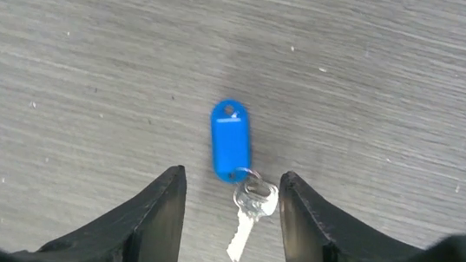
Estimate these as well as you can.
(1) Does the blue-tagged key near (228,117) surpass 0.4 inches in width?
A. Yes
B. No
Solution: A
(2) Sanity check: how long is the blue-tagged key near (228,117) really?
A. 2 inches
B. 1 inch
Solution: A
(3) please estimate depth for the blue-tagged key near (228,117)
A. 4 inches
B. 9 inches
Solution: B
